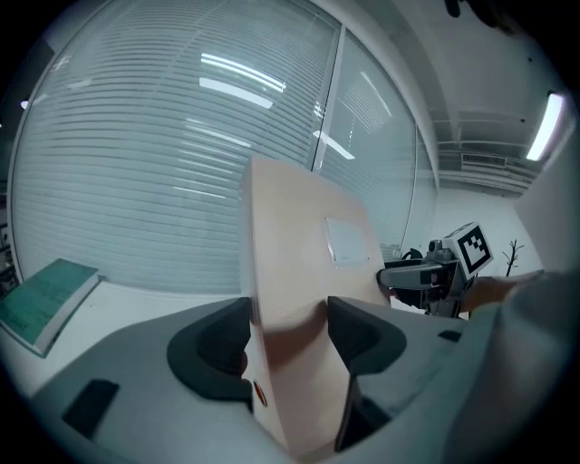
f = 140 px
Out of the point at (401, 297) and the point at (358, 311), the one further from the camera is the point at (401, 297).
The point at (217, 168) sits 11 in from the camera.
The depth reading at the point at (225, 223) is 13 in.
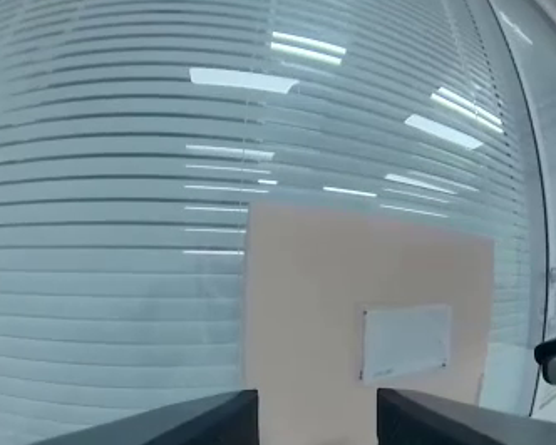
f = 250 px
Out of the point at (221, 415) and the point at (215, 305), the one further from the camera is the point at (215, 305).
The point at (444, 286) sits 7 in from the camera.
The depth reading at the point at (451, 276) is 7 in.
